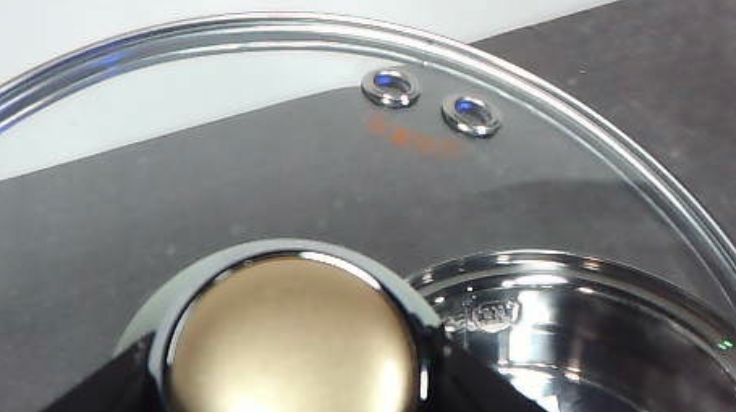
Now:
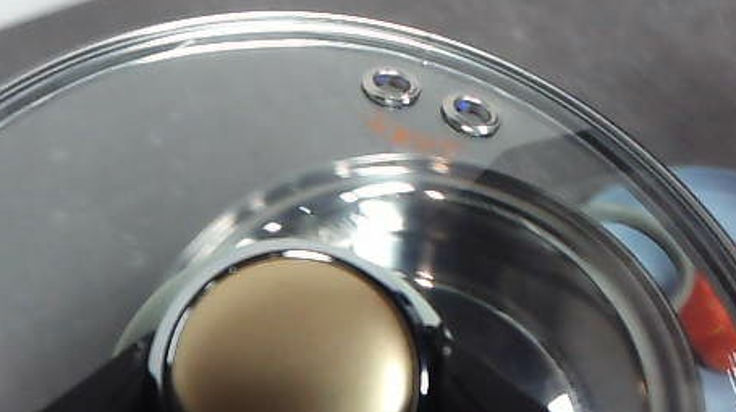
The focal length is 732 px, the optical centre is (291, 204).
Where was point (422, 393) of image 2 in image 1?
moved
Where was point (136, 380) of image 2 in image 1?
on the gripper
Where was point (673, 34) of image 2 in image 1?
out of view
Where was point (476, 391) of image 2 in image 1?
on the gripper
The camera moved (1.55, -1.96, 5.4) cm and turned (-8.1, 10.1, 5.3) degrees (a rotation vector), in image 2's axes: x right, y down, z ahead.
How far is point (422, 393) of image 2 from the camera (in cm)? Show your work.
Match in image 1: it moved, so can't triangulate
Depth by eye ≈ 11.1 cm
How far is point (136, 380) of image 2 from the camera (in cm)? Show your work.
Match in image 1: it moves with the camera, so can't triangulate
Depth by eye ≈ 10.9 cm
